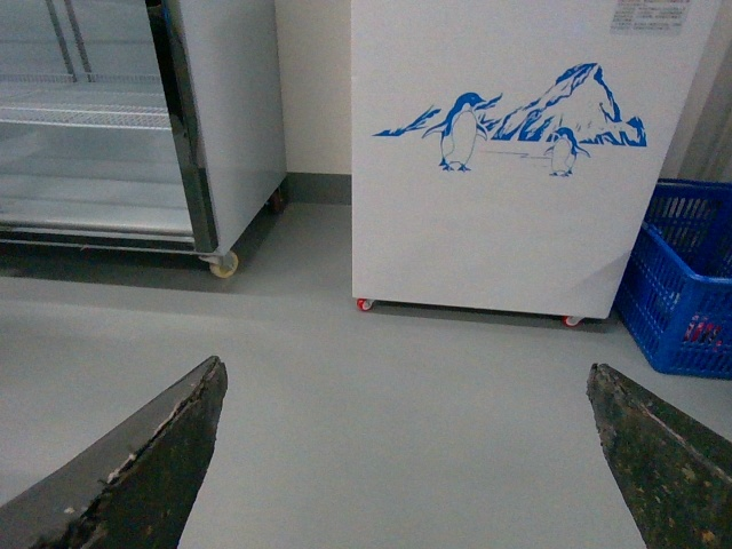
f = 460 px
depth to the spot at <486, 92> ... 69.6 cm
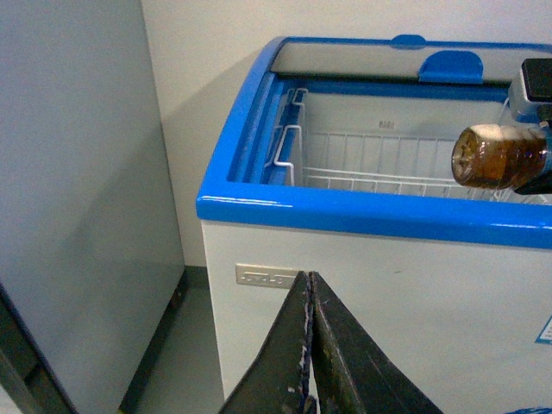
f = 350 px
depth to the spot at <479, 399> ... 37.2 cm
